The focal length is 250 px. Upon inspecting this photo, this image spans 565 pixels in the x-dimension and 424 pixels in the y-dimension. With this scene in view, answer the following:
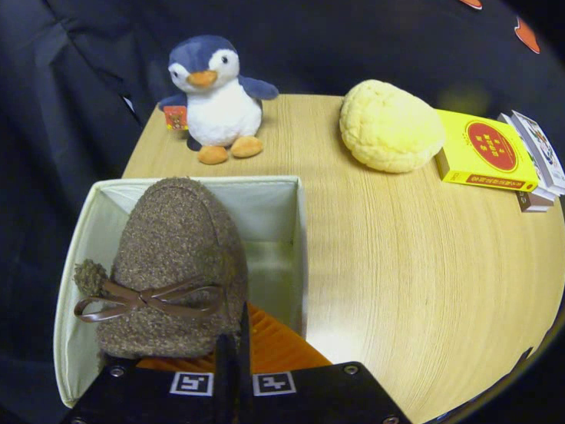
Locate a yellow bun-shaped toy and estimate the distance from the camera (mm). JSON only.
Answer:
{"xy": [389, 126], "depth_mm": 301}

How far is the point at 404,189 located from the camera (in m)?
0.37

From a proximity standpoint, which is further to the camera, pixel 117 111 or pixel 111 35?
pixel 117 111

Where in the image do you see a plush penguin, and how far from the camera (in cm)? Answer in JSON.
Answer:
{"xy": [216, 99], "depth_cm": 31.0}

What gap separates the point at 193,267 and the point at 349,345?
0.27 m

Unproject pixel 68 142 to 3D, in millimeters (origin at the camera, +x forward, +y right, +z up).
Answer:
(455, -545, 209)

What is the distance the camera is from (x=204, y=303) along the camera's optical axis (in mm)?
104

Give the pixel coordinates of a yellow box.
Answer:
(485, 150)

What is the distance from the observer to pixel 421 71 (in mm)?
427

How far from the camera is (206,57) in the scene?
0.808 feet

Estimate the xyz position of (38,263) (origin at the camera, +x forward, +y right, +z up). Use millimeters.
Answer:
(404, -611, -166)

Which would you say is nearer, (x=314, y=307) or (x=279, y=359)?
(x=279, y=359)

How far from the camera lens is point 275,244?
1.030ft

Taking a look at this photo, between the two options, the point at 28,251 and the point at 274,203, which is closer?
the point at 274,203

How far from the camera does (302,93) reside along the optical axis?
0.57m

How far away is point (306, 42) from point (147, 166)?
1.482 feet

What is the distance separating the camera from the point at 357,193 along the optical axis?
1.207 ft

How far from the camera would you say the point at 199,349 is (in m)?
0.09

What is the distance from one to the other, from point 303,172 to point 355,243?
146mm

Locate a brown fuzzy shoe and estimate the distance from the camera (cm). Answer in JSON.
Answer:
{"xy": [178, 264], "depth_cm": 11.3}

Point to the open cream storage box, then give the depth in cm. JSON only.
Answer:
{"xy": [278, 207], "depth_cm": 22.5}

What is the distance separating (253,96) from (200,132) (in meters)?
0.10
